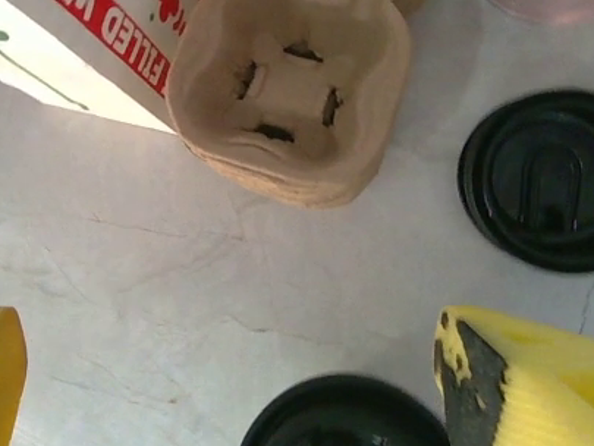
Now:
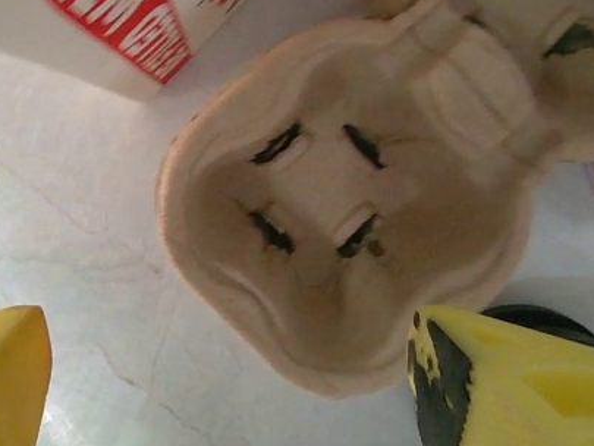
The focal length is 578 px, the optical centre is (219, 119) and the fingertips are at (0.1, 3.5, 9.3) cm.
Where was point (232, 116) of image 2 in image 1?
[187, 52]
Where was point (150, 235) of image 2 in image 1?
[223, 216]
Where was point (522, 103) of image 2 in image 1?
out of view
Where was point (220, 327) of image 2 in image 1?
[306, 254]
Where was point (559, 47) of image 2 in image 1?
out of view
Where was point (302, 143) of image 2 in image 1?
[261, 70]
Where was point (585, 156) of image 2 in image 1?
out of view
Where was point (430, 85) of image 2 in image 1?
out of view
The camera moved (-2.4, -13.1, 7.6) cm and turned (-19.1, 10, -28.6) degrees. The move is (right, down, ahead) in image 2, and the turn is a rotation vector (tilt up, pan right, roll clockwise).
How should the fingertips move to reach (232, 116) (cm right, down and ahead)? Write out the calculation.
In image 1: (187, 52)
Lens distortion: small
With the camera's turn undone = (187, 52) rotated by (19.1, -10, 28.6) degrees = (171, -190)
Parallax in y = -190 − 116 = -306 px
Pixels from centre = -190 − 119 = -309 px
Depth = (focal length × move down − pixels from centre × move ahead) / parallax = (578 × (-13.1) − (-309) × 7.6) / (-306) = (-7571.8 − (-2348.4)) / (-306) = -5223.4 / (-306) = 17.1 cm
Right of the camera = (x − centre x) × depth / focal length = (232 − 219) × 17.1 / 578 = 0.4 cm
Down from the camera = (y − centre y) × depth / focal length = (116 − 119) × 17.1 / 578 = -0.1 cm
Offset = (right, down, depth) − fingertips = (0.4, -0.1, 17.1) − (0.1, 3.5, 9.3) = (0.3, -3.6, 7.8) cm
Between the fingers? no
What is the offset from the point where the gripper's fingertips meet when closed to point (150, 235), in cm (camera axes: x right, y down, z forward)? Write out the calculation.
In image 1: (223, 216)
Lens distortion: small
With the camera's turn undone = (223, 216) rotated by (19.1, -10, 28.6) degrees = (124, -7)
Parallax in y = -7 − 235 = -242 px
Pixels from centre = -7 − 119 = -126 px
Depth = (focal length × move down − pixels from centre × move ahead) / parallax = (578 × (-13.1) − (-126) × 7.6) / (-242) = (-7571.8 − (-957.6)) / (-242) = -6614.2 / (-242) = 27.3 cm
Right of the camera = (x − centre x) × depth / focal length = (150 − 219) × 27.3 / 578 = -3.3 cm
Down from the camera = (y − centre y) × depth / focal length = (235 − 119) × 27.3 / 578 = 5.5 cm
Offset = (right, down, depth) − fingertips = (-3.3, 5.5, 27.3) − (0.1, 3.5, 9.3) = (-3.4, 2.0, 18.0) cm
Between the fingers? no
